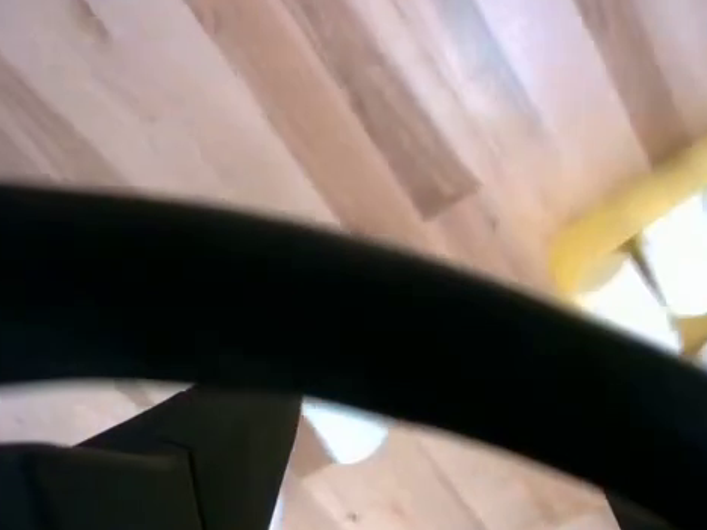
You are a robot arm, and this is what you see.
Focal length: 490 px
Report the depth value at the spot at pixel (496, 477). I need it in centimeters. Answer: 35.3cm from the camera.
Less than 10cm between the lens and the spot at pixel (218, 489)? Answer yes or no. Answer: yes
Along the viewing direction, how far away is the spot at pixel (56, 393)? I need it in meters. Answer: Roughly 0.356m from the viewpoint.
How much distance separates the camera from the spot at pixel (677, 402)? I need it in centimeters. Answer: 6.7cm from the camera.
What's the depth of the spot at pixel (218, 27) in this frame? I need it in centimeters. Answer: Maybe 27.5cm.
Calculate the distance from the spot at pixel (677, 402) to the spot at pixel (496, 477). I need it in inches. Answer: Approximately 12.7in.
